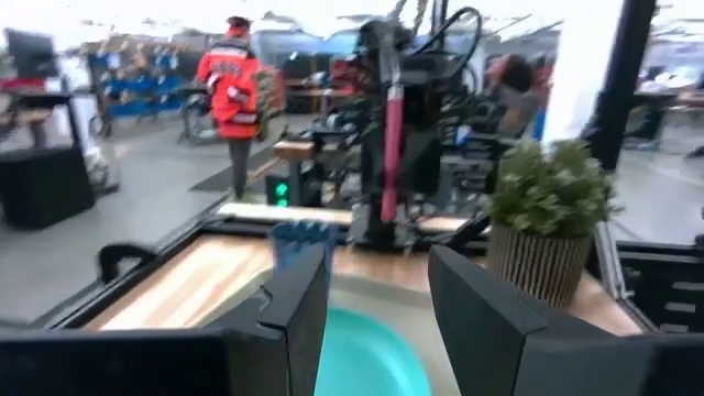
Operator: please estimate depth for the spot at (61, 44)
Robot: 11.7 feet
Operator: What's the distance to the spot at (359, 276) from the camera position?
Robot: 1.8 feet
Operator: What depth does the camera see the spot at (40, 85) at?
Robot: 11.2 feet
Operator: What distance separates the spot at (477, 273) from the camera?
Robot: 0.3 feet
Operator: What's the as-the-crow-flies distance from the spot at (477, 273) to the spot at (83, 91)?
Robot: 15.9 feet
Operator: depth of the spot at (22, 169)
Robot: 8.2 feet
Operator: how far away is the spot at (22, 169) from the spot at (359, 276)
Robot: 10.2 feet
